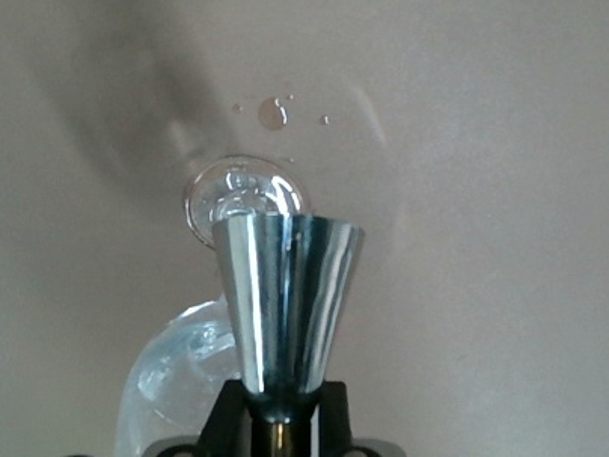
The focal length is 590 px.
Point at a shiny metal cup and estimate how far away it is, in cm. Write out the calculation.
Pixel: (287, 267)
Opposite edges: (287, 216), (287, 421)
Apparent size = 421 − 216 = 205 px
Real size ≈ 5.1 cm
Distance = focal length × real size ÷ apparent size = 590 × 5.1 ÷ 205 = 14.7 cm
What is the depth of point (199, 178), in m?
0.331
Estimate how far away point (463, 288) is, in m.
0.388
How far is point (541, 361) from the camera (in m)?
0.433
